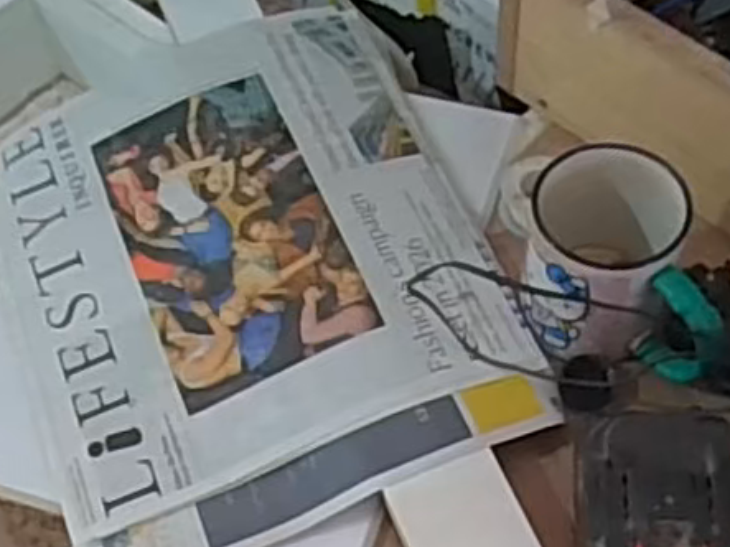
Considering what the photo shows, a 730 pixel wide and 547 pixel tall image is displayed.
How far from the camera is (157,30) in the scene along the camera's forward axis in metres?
0.764

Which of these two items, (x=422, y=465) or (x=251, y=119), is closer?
(x=422, y=465)

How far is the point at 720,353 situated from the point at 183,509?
28.8 centimetres

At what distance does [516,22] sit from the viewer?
66.6 centimetres

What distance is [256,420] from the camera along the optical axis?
0.579 m

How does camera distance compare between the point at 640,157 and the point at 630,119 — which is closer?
the point at 640,157

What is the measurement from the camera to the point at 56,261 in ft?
2.162

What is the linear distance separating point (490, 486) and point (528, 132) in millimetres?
257

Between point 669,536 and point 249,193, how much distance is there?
318mm

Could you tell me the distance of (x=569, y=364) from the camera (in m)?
0.600

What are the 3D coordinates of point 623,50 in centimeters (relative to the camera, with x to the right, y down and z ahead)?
(14.4, -12.3, 61.5)

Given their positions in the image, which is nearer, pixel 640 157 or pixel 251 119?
pixel 640 157

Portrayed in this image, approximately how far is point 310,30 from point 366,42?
3.8cm

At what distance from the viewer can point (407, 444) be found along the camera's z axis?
56.2 cm

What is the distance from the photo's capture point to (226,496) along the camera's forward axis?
0.564 metres

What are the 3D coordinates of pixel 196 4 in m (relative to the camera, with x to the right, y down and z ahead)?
(-0.113, -0.180, 0.755)

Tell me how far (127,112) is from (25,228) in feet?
0.329

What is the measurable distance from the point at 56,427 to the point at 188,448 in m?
0.078

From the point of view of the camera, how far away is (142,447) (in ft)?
1.917

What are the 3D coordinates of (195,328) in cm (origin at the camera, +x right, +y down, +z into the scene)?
(-9.7, 3.2, 61.7)

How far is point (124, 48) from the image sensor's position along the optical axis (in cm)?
77.5
